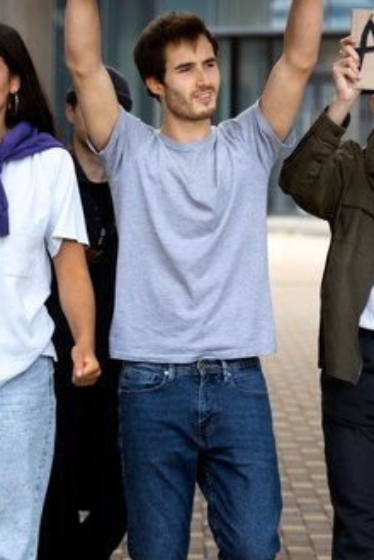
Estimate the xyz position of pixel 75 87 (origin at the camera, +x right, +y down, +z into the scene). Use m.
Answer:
(-0.29, -0.50, 8.16)

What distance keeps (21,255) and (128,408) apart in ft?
1.64

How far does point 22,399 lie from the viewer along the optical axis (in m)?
7.68

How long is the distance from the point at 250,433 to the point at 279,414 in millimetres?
10529

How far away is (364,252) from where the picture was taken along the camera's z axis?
826 centimetres

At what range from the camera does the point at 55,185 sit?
7.87 meters

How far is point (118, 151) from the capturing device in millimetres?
7959

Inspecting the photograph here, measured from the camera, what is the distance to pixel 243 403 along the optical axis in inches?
310

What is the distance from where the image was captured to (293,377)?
69.7 ft

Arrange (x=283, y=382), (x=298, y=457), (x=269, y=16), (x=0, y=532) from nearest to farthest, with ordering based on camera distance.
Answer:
1. (x=0, y=532)
2. (x=298, y=457)
3. (x=283, y=382)
4. (x=269, y=16)

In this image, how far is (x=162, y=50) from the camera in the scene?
8.02m

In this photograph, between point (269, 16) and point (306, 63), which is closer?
point (306, 63)

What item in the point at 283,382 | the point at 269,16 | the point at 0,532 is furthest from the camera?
the point at 269,16

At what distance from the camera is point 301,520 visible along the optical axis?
522 inches

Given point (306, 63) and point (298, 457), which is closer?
point (306, 63)

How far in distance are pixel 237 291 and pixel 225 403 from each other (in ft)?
0.92

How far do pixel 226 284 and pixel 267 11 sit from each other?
38.3m

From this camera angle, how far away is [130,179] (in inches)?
312

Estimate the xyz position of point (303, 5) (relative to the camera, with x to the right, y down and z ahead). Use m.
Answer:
(0.30, -0.71, 8.15)

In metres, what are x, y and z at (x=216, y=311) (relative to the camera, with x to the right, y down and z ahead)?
(0.07, 0.08, 7.82)

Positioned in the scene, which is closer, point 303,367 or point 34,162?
point 34,162

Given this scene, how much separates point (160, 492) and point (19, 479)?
0.41 metres

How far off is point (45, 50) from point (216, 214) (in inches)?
1455
